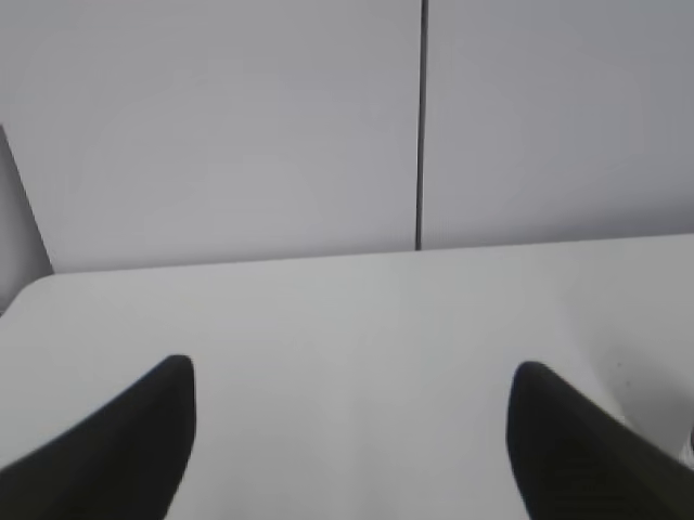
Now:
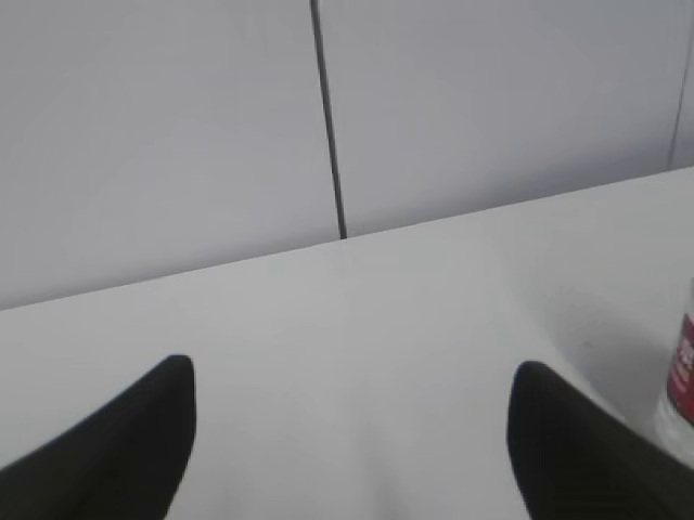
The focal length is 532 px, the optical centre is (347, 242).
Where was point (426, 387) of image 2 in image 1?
[480, 397]
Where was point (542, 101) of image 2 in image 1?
[622, 150]
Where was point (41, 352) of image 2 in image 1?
[159, 312]
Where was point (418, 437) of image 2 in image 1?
[469, 437]
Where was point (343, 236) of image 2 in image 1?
[416, 247]
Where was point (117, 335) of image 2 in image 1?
[220, 307]
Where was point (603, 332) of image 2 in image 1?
[645, 375]
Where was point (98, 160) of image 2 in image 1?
[221, 157]
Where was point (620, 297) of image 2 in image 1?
[666, 346]
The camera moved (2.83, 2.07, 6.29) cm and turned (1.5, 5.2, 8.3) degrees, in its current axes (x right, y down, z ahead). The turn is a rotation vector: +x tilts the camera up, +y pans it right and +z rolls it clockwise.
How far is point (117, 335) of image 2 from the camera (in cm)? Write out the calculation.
In image 1: (220, 307)
Lens distortion: small
With the camera's turn undone = (220, 307) rotated by (-1.5, -5.2, -8.3) degrees = (179, 345)
Shift in x = 179 − 117 = 62 px
Pixels from centre = 179 − 347 = -168 px
Depth = (focal length × move right − pixels from centre × move ahead) / shift = (532 × 2.83 − (-168) × 6.29) / 62 = (1505.56 − (-1056.72)) / 62 = 2562.28 / 62 = 41.3 cm
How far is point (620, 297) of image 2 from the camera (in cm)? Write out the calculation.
In image 1: (666, 346)
Lens distortion: small
With the camera's turn undone = (666, 346) rotated by (-1.5, -5.2, -8.3) degrees = (617, 313)
Shift in y = 313 − 297 = 16 px
Pixels from centre = 313 − 242 = 71 px
Depth = (focal length × move down − pixels from centre × move ahead) / shift = (532 × 2.07 − 71 × 6.29) / 16 = (1101.24 − 446.59) / 16 = 654.65 / 16 = 40.9 cm
